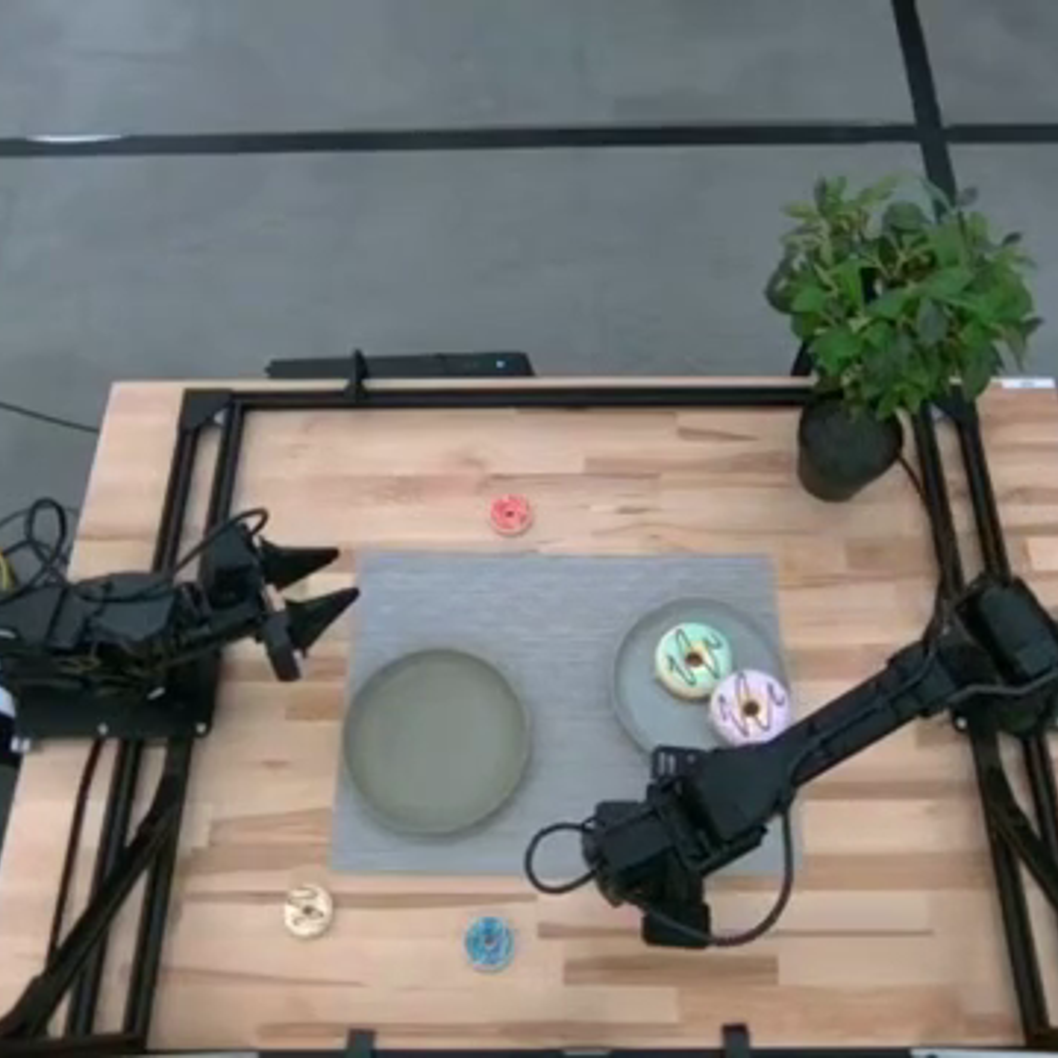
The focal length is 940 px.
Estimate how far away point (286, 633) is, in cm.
82.8
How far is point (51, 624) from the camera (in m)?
0.83
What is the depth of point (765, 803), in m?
0.71
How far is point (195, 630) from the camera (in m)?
0.85
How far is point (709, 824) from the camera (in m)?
0.73
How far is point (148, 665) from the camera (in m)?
0.85
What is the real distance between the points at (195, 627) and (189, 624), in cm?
0.6
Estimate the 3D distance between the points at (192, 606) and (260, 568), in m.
0.09
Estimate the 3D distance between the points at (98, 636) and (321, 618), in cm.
19.1
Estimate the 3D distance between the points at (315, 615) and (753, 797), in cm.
43.5
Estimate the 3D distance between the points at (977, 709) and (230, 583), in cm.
62.7
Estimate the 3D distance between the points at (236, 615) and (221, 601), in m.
0.02
